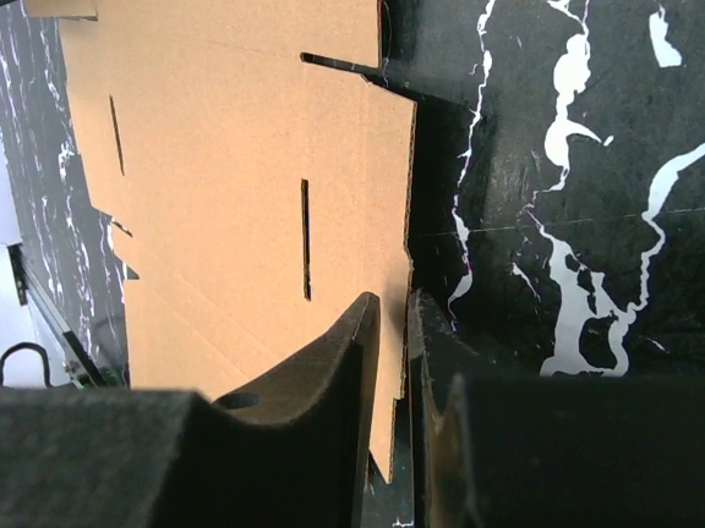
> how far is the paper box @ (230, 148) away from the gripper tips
11.7 cm
